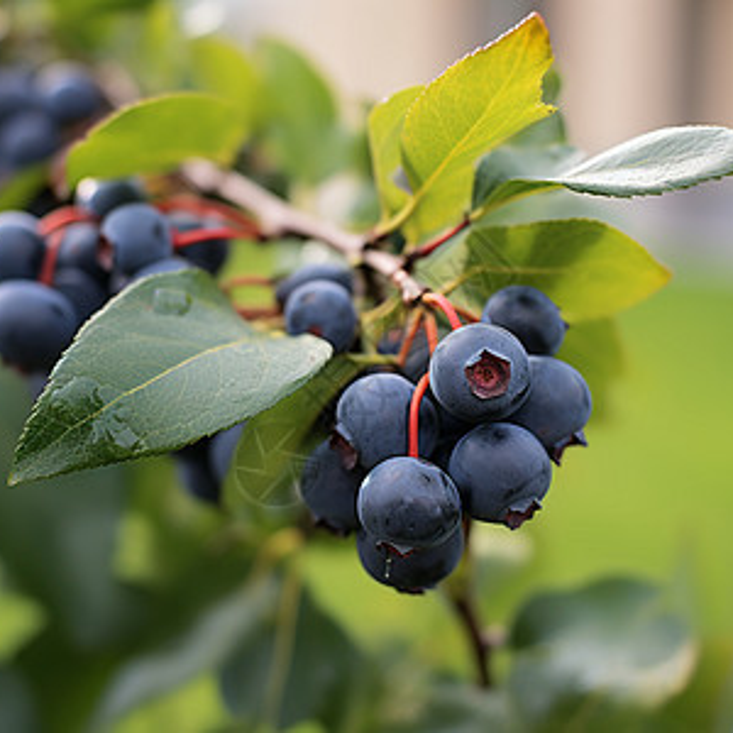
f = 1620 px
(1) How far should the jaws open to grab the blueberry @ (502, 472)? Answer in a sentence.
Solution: To fit around the blueberry @ (502, 472), the fingers should spread 1.3 centimetres.
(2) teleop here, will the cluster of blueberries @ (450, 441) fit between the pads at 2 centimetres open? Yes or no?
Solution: No.
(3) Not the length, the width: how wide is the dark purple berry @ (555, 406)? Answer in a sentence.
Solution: The real-world width of the dark purple berry @ (555, 406) is close to 1.3 centimetres.
